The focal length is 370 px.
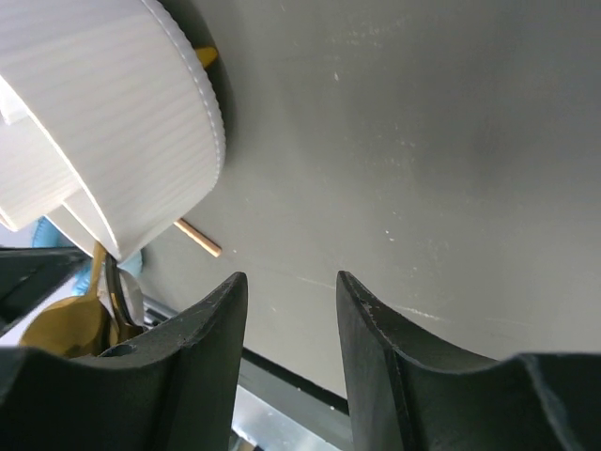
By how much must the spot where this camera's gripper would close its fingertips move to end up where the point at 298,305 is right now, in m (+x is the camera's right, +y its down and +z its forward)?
(0.002, 0.046, 0.169)

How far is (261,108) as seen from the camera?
0.20 meters

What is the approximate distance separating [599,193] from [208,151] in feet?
0.56

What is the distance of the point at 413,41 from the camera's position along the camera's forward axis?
130 mm

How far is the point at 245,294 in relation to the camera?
5.57 inches

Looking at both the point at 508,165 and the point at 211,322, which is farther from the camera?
the point at 508,165

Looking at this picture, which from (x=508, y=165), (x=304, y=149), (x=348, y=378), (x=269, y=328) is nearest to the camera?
(x=348, y=378)

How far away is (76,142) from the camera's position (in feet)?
0.46

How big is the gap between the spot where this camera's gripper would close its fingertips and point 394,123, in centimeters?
7.8

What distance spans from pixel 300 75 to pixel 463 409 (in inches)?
6.14

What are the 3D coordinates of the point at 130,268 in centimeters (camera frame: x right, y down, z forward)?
(-22.7, 5.3, 48.9)

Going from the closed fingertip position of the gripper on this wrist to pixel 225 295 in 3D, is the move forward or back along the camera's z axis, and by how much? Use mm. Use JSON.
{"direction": "back", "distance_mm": 37}

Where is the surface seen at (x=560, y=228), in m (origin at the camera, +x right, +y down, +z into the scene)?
(0.099, 0.000, 0.139)

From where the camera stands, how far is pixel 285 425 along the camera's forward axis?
0.63 metres

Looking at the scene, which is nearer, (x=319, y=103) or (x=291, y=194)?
(x=319, y=103)

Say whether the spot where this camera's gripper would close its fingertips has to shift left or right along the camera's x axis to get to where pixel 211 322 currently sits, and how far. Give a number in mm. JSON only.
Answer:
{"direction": "left", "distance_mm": 18}

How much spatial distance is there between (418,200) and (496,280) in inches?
2.08

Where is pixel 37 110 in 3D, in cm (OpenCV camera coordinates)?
(-9.4, -4.2, 13.0)

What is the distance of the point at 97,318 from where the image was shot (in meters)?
0.17

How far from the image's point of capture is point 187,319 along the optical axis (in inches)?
3.65

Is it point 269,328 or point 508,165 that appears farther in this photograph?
point 269,328

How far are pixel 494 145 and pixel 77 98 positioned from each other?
15.8 cm

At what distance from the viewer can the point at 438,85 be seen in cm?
13.4

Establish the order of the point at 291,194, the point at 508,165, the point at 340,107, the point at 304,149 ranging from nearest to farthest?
the point at 508,165
the point at 340,107
the point at 304,149
the point at 291,194

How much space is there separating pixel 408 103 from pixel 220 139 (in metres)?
0.10

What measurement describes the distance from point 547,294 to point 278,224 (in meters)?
0.16

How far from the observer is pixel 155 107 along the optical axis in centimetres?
16.2
